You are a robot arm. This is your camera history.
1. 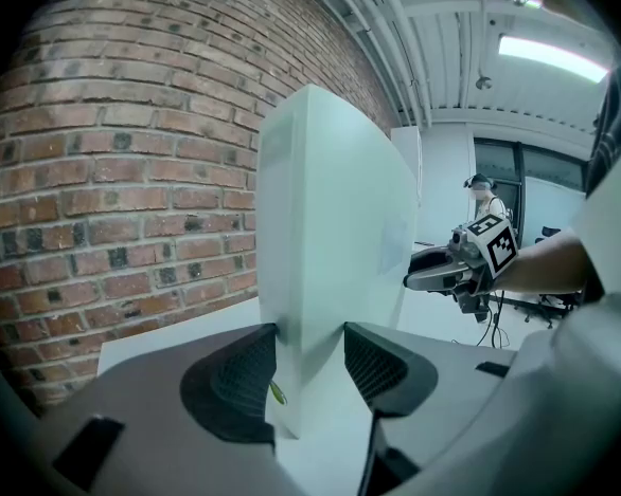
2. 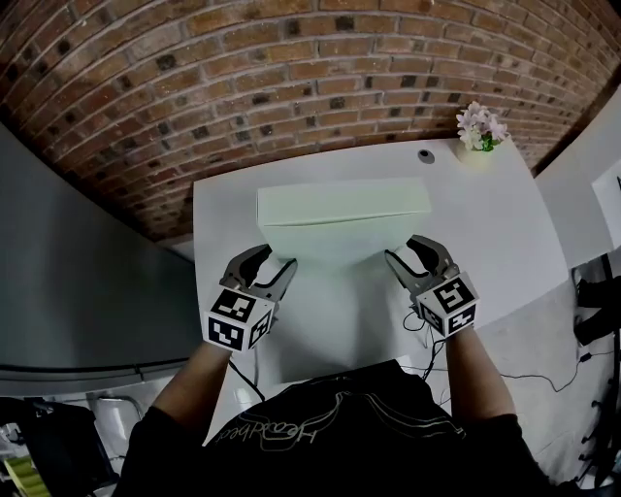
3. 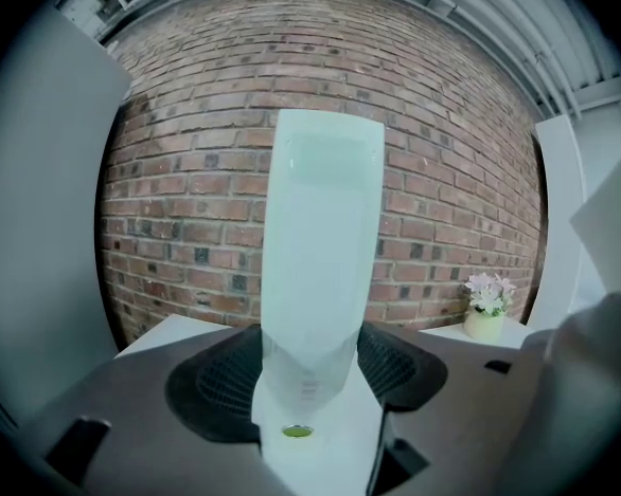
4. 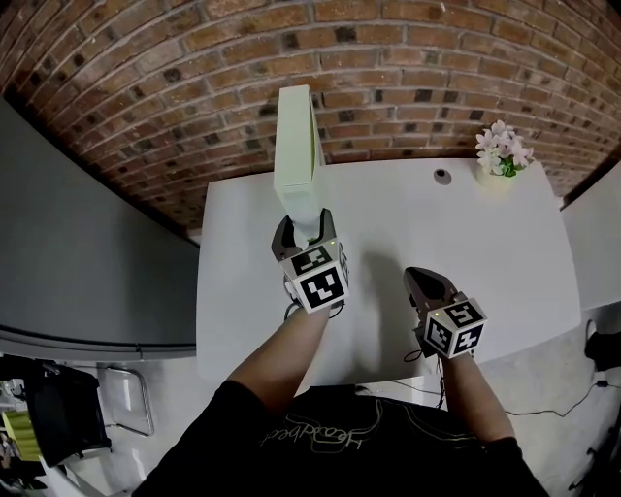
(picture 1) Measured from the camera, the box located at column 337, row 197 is 0.09 m away.
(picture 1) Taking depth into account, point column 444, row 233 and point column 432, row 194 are 0.62 m apart.
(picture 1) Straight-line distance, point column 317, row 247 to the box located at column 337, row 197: 0.03 m.
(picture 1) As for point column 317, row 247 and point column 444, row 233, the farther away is point column 444, row 233.
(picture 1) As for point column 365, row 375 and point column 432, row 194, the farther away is point column 432, row 194.
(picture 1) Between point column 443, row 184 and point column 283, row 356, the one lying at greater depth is point column 443, row 184.
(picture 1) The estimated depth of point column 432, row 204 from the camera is 1.95 m.
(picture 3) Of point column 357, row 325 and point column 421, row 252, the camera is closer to point column 357, row 325.
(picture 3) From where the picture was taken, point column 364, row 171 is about 0.06 m away.
